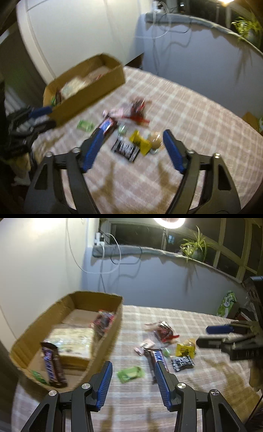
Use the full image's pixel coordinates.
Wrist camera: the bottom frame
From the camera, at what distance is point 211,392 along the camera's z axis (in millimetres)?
57

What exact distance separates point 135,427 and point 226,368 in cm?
26.0

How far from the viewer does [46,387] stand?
3.88 inches

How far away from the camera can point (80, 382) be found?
11.6 centimetres

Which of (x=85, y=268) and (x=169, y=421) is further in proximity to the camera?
(x=85, y=268)

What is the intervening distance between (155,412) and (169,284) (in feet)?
2.553

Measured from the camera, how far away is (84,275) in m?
0.636

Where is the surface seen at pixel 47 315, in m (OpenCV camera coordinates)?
(-0.205, -0.028, 0.232)

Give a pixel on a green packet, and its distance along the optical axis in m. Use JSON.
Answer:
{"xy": [130, 373], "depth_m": 0.192}

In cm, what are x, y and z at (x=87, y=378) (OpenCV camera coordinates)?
(-5.9, 6.9, 13.4)

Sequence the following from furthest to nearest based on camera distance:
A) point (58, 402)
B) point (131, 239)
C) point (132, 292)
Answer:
1. point (131, 239)
2. point (132, 292)
3. point (58, 402)

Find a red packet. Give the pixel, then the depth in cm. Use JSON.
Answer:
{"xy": [103, 322], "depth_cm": 23.5}

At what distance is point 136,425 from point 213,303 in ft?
3.553

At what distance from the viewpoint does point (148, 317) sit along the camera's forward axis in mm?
343

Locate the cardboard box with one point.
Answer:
[109, 340]

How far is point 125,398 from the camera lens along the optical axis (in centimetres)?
15.8

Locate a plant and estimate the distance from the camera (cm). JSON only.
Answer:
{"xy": [194, 247], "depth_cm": 57.1}

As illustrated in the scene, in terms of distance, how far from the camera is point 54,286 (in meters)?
0.330

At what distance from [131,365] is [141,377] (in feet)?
0.108

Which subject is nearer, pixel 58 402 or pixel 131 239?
pixel 58 402

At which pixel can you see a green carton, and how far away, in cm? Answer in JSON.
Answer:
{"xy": [227, 303], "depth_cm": 74.9}

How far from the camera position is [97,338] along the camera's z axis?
0.221 metres

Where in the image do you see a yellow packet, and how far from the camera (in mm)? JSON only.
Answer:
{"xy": [186, 349], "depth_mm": 237}
